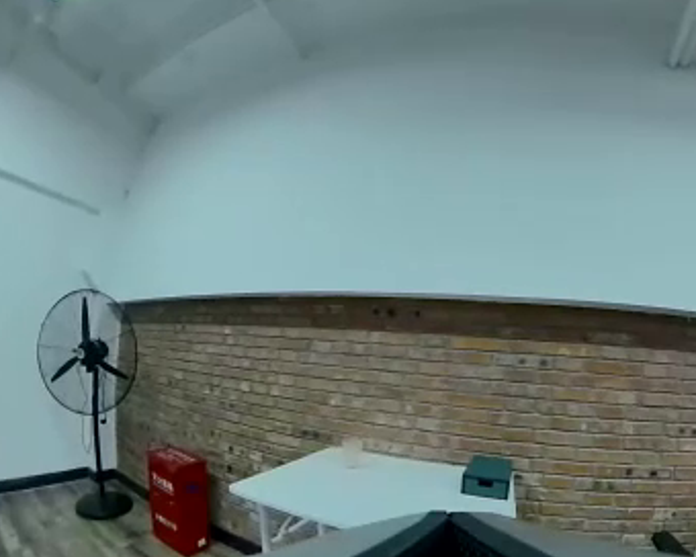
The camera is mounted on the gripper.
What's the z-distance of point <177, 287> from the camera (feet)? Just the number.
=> 6
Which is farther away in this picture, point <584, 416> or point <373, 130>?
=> point <373, 130>
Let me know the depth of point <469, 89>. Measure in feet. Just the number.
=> 4
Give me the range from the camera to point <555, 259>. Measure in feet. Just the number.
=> 3
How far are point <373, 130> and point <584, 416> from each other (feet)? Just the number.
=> 5
